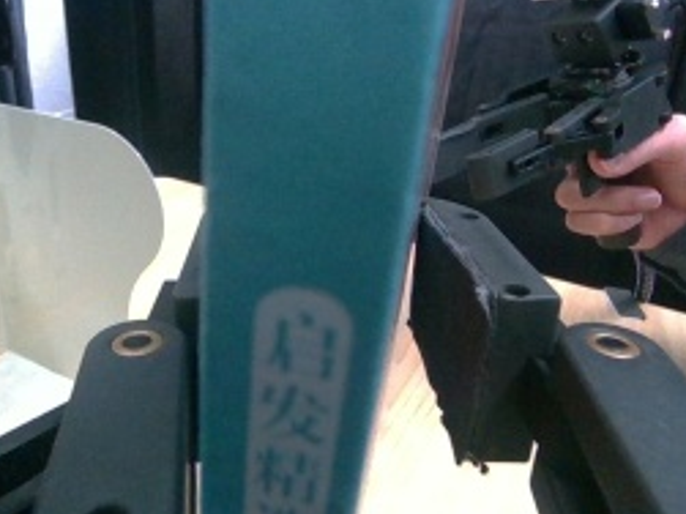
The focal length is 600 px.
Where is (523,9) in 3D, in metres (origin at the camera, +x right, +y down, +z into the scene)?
(0.341, -0.473, 1.147)

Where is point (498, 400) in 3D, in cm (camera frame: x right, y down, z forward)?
(1.9, 1.8, 7.8)

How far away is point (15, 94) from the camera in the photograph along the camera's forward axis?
2.191 metres

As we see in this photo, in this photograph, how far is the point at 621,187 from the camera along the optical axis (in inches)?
14.30

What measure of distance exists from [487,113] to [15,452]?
0.357 meters

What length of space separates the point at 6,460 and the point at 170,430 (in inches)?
0.81

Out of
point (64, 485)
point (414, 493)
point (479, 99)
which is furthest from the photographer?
point (479, 99)

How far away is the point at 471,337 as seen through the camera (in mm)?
79

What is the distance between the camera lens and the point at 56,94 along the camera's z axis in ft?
7.838

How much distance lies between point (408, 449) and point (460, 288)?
0.290 m

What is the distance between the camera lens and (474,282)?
78 millimetres

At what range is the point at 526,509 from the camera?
32.4 centimetres

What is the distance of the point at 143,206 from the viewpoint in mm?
282

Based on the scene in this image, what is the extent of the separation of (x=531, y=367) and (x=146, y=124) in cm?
156.3

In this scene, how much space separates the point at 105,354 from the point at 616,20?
1.134 ft

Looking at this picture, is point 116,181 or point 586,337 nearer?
point 586,337

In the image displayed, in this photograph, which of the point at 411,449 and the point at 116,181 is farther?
the point at 411,449

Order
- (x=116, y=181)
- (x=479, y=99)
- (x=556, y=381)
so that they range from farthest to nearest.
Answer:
(x=479, y=99) → (x=116, y=181) → (x=556, y=381)

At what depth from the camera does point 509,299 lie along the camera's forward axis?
7.3cm

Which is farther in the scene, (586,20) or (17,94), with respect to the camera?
(17,94)

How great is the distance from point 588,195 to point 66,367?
333mm

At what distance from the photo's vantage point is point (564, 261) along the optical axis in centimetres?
127.5

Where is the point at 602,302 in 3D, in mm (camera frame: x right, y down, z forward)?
(212, 36, 513)
